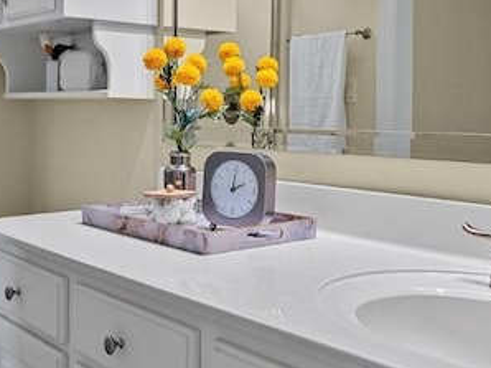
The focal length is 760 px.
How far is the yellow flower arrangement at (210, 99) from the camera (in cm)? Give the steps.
Endpoints: (144, 69), (279, 69)
True size ≈ 30.0 cm
Size in pixels = 279 − 144 = 135 px
Distance = focal length × true size / size in pixels = 760 × 30.0 / 135 = 168.9 cm
